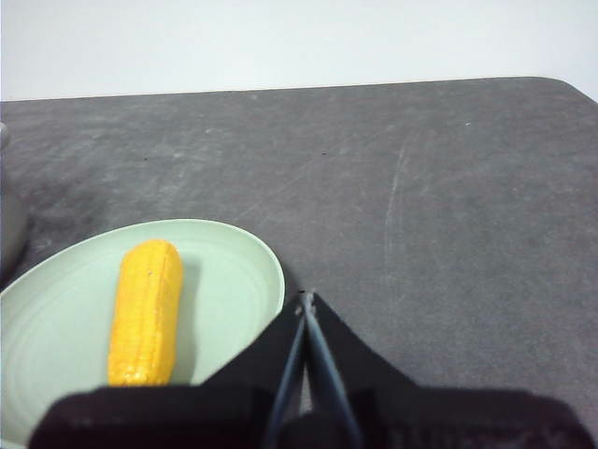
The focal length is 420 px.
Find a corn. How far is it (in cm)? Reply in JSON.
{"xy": [145, 313], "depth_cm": 25.3}
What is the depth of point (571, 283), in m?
0.302
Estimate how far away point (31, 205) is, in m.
0.462
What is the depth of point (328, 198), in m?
0.429
